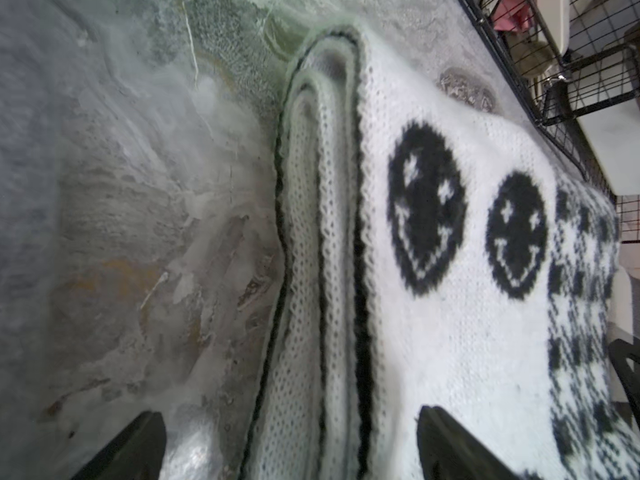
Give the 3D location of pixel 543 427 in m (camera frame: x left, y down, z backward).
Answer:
(-0.136, 0.108, -0.198)

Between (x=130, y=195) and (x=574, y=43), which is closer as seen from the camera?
(x=130, y=195)

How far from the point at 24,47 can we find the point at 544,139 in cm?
38.2

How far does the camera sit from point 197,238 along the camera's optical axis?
11.5cm

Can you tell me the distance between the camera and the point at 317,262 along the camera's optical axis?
0.331ft

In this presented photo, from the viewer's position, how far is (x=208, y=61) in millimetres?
122

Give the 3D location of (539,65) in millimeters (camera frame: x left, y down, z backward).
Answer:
(-176, -132, -266)

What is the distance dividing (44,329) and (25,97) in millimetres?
68

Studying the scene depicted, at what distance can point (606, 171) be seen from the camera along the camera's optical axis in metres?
0.37

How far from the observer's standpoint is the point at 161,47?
11.2 cm

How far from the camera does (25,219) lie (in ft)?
0.28

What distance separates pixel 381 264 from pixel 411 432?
0.06 meters

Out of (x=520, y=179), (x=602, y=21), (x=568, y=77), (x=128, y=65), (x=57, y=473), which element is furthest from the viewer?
(x=568, y=77)

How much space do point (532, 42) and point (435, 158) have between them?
0.21 metres

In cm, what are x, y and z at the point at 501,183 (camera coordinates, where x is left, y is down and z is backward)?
(-9.5, -2.8, -17.1)

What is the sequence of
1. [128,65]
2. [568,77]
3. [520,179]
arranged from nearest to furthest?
1. [128,65]
2. [520,179]
3. [568,77]

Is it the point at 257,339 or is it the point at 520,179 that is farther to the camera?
the point at 520,179

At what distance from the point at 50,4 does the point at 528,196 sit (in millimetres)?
234

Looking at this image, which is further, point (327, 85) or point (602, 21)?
point (602, 21)

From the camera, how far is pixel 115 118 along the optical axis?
101mm

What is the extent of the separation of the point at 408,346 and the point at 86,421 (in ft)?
0.37

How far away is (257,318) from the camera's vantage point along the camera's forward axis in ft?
0.42

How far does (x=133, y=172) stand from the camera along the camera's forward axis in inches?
4.05
